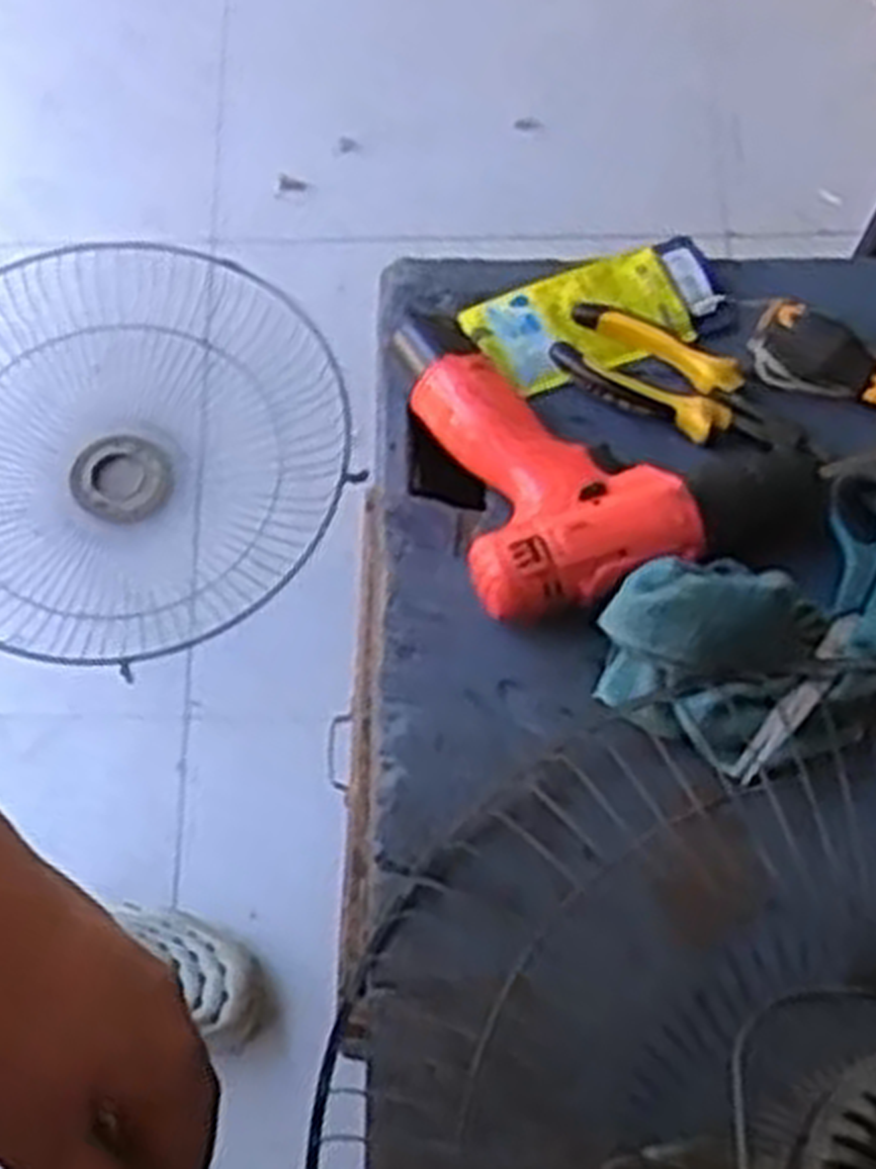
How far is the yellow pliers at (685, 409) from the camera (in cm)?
78.5
